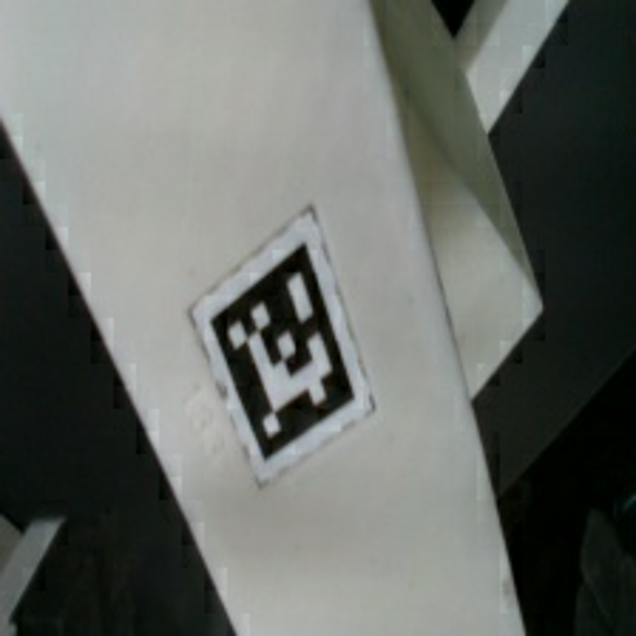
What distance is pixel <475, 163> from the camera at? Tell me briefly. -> Relative to the camera, pixel <475, 163> sits at a depth of 5.2 inches.
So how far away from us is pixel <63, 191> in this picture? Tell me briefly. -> Pixel <63, 191> is at a depth of 2.9 inches.
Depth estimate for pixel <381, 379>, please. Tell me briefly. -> In camera coordinates, pixel <381, 379> has a depth of 3.2 inches.
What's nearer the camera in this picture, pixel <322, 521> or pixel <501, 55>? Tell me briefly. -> Looking at pixel <322, 521> and pixel <501, 55>, the camera sits closer to pixel <322, 521>.
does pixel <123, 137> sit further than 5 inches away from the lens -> No
